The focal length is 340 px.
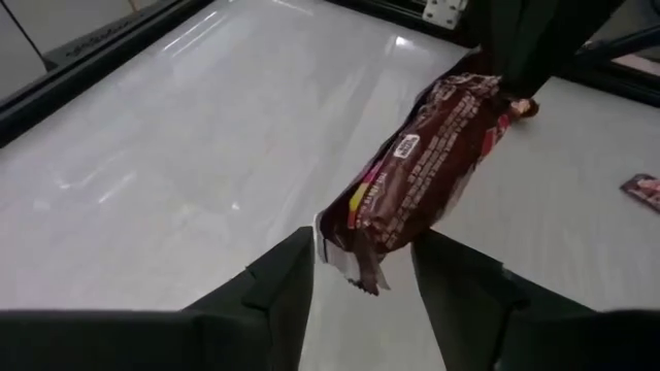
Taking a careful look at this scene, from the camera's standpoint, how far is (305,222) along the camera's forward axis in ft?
0.890

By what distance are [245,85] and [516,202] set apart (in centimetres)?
30.5

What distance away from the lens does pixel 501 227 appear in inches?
11.86

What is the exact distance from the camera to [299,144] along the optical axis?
1.060 feet

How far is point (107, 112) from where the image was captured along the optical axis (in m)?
0.308

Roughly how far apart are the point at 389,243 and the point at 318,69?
356 mm

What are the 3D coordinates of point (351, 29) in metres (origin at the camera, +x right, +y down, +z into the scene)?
(0.026, -0.231, 0.481)

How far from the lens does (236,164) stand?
0.296 m

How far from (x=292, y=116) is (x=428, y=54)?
0.817ft

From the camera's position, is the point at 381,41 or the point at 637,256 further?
the point at 381,41

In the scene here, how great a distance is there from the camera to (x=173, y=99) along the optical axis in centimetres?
33.4

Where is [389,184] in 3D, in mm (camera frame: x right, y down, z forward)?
(15, -1, 91)

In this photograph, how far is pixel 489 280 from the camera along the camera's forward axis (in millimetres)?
69

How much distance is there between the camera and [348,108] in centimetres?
37.0

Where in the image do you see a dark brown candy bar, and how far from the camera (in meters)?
(423, 175), 0.091 meters

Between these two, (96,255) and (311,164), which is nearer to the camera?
(96,255)

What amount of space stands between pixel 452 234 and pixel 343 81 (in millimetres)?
220

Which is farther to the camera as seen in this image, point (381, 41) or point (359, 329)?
point (381, 41)
